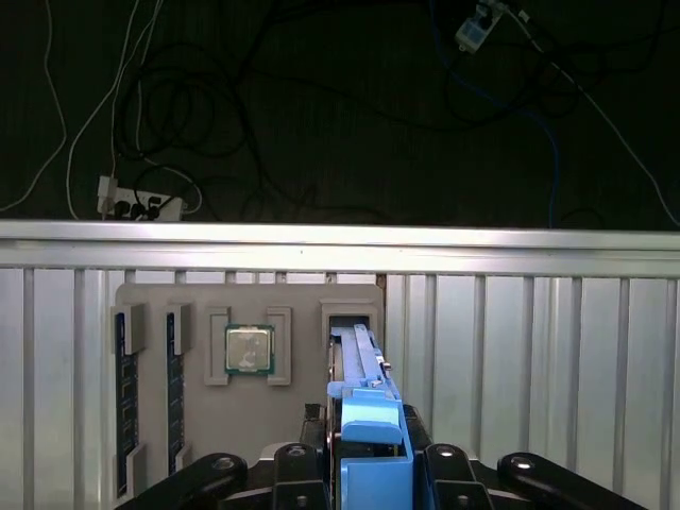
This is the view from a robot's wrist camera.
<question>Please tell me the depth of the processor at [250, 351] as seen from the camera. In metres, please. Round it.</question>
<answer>About 0.31 m from the camera.</answer>
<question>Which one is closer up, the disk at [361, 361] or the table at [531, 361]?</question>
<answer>The disk.</answer>
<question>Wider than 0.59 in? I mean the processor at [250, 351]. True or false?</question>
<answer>True.</answer>
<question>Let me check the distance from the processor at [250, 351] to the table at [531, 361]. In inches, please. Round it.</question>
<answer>roughly 9 in</answer>
